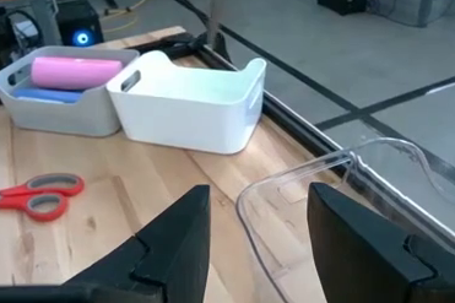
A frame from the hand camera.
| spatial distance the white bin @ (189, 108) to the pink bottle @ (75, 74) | 23 centimeters |
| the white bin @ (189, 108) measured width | 20 centimeters |
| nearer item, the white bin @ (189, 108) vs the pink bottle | The white bin |
